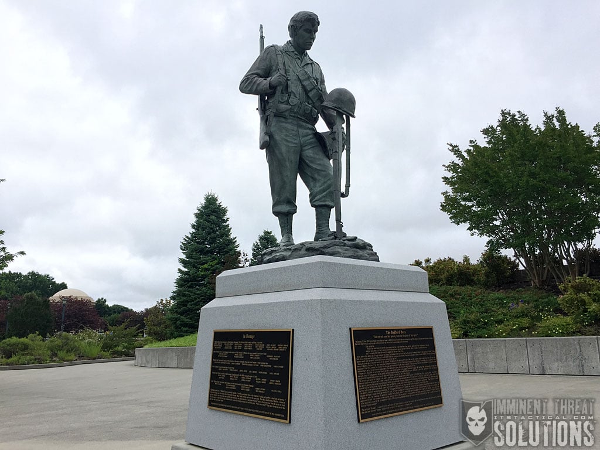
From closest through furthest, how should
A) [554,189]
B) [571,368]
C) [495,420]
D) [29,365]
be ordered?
[495,420] → [571,368] → [554,189] → [29,365]

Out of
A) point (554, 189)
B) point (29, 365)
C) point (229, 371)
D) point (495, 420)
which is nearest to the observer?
point (229, 371)

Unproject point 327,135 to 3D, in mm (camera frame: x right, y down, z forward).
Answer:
(326, -1076, 5336)

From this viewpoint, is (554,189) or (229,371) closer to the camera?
(229,371)

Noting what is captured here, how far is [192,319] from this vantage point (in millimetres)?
24406

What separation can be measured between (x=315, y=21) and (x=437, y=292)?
491 inches

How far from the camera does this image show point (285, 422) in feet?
11.2

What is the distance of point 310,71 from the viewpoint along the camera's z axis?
5371 mm

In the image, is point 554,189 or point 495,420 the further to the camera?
point 554,189

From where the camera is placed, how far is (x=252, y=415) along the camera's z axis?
368cm

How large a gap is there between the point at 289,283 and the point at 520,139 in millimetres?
13994

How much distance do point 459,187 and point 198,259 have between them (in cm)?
1604

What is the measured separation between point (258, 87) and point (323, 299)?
2.76 m

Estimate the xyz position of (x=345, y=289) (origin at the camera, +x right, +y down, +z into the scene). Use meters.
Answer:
(0.39, 0.55, 3.85)

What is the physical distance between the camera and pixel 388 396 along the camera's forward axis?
11.8 ft

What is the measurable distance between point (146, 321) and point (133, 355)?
113 inches

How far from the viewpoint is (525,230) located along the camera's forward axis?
50.4 feet

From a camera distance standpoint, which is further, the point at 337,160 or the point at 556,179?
the point at 556,179

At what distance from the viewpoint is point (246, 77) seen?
524 centimetres

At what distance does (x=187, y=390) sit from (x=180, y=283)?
17079mm

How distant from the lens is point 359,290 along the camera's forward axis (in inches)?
155

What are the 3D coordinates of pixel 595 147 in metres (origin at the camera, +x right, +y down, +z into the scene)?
(9.64, -2.54, 14.57)

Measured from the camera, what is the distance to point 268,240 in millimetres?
34156
